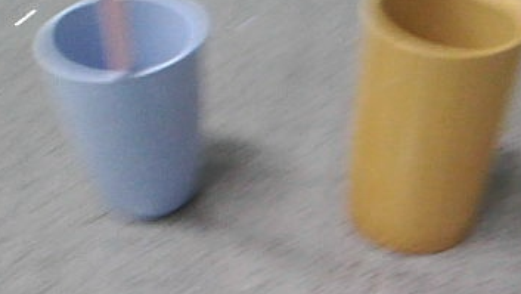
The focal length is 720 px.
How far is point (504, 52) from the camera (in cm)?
32.5
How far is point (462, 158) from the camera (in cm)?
36.6
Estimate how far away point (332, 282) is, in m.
0.39
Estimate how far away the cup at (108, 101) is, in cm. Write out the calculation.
Physical span ≈ 7.1 cm
Endpoints: (53, 98), (199, 107)
Span in pixels = √((199 - 53)² + (107 - 98)²) = 146 px
Distance from the camera = focal length × physical span / span in pixels = 720 × 7.1 / 146 = 35.0 cm
